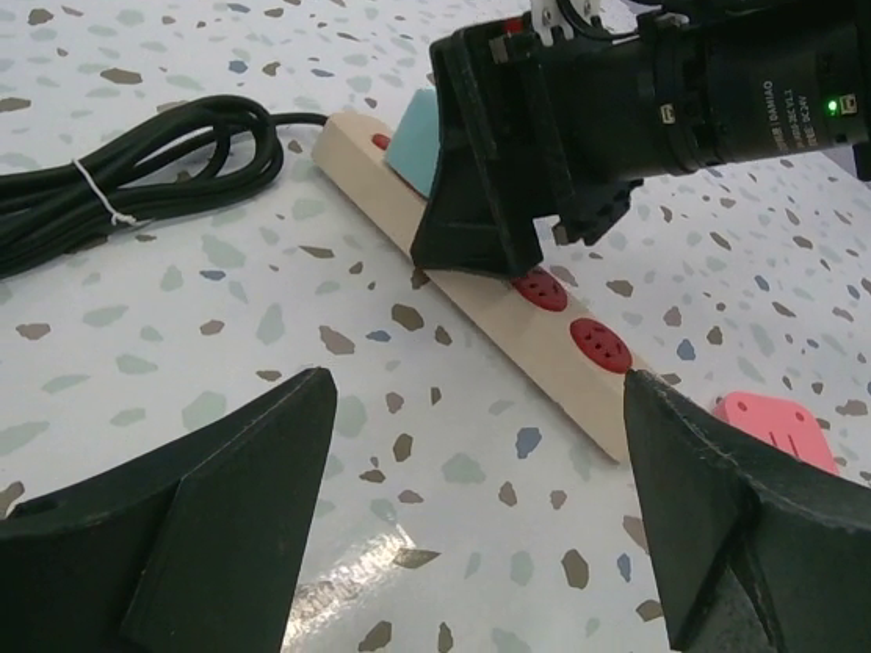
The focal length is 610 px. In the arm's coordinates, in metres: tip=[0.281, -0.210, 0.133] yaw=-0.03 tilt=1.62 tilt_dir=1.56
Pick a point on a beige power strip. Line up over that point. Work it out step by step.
Beige power strip: pixel (530, 335)
Spot straight below the gripper: (383, 569)
Gap right in the picture ≈ 0.051 m
Gap up in the picture ≈ 0.106 m
Picture right, in the arm's axes = (cos(yaw), sin(yaw)) = (cos(-0.03), sin(-0.03)) = (1.000, -0.030)
Picture up, in the arm's axes = (-sin(yaw), cos(yaw)) = (0.030, 1.000)
Move = gap right × picture right + gap up × picture up = 0.051 × (1.000, -0.030) + 0.106 × (0.030, 1.000) = (0.054, 0.104) m
Goal = tip + move = (0.281, -0.210) + (0.054, 0.104) = (0.335, -0.106) m
Distance to move = √(0.054² + 0.104²) = 0.117 m
Lined up already (within 0.02 m)? 0.117 ≥ 0.02, so no
